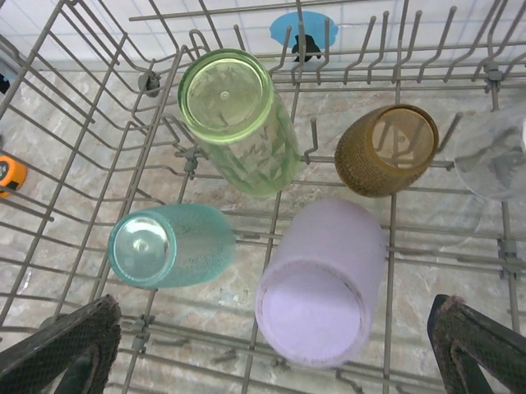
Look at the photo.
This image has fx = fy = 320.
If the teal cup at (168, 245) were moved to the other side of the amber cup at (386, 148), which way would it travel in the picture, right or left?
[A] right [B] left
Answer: [A] right
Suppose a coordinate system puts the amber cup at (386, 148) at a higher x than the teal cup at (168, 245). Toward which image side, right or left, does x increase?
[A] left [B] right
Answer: [B] right
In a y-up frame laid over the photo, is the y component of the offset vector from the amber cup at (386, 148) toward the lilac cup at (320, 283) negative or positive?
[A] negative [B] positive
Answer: [A] negative
